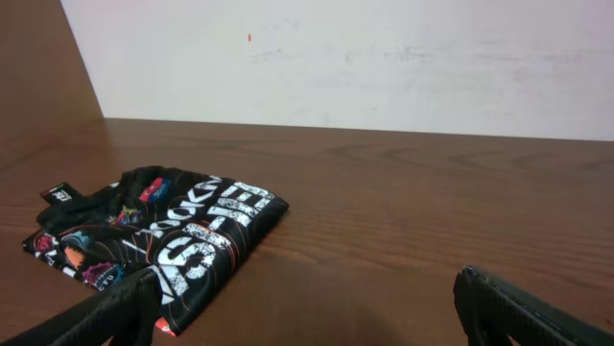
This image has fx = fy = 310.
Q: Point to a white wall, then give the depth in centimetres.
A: column 384, row 58, 54.0 centimetres
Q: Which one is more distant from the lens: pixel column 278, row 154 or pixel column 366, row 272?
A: Pixel column 278, row 154.
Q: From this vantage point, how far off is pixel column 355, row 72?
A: 56.0 centimetres.
